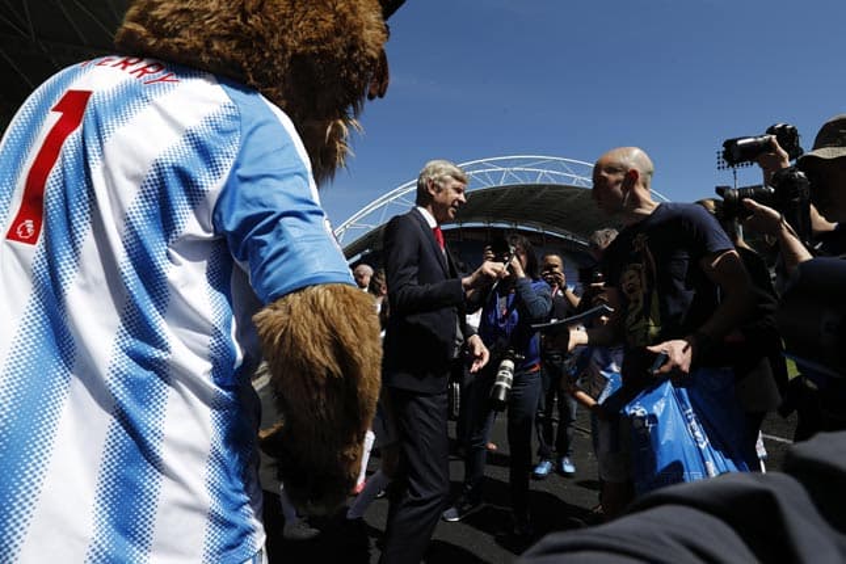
Would you say the photographer at column 525, row 382 or the blue plastic bag at column 686, row 429 is farther from the camera?

the photographer

How far is the bald man at column 664, row 276 away from the dark trousers at column 513, row 429?

131 centimetres

Measured side to side, is the dark trousers at column 513, row 429 larger than 20 centimetres? Reply YES or NO.

YES

The photographer at column 525, row 382 — real length?

158 centimetres

